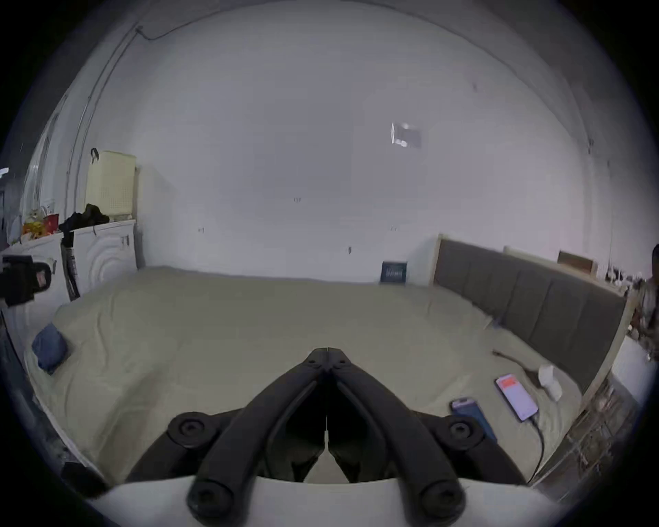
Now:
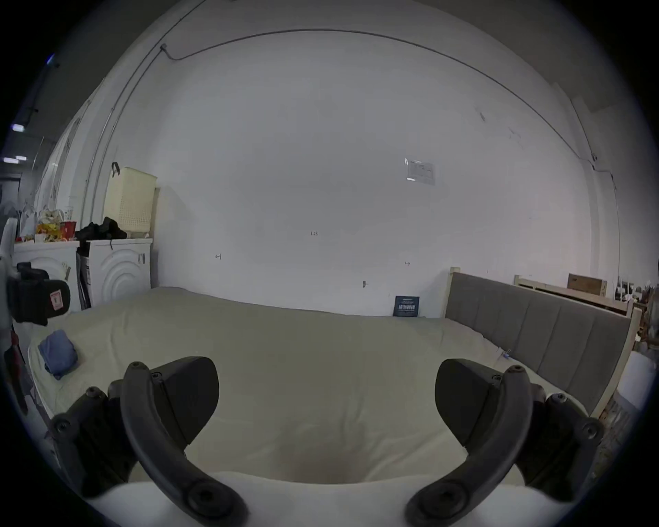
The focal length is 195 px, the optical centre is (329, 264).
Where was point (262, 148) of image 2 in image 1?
[243, 117]
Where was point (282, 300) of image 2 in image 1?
[267, 270]
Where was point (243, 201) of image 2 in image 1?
[224, 172]
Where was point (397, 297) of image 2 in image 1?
[385, 264]
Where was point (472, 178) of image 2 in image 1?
[461, 146]
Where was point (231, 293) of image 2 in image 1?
[217, 266]
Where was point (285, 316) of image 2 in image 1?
[270, 285]
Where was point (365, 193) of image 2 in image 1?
[349, 158]
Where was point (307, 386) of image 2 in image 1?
[289, 353]
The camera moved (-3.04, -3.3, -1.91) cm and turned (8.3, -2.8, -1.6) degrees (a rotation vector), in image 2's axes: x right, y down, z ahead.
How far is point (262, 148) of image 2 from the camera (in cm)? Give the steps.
Match in image 1: (243, 117)
Lens distortion: too large to triangulate
Depth ≈ 112.6 cm
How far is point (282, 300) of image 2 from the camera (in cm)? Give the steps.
Match in image 1: (267, 270)
Lens distortion: small
Without the rotation = (267, 270) rotated by (-8.3, 2.8, 1.6) degrees = (276, 297)
Shift in x = 276 − 282 = -6 px, too small to triangulate
Depth ≈ 120.5 cm
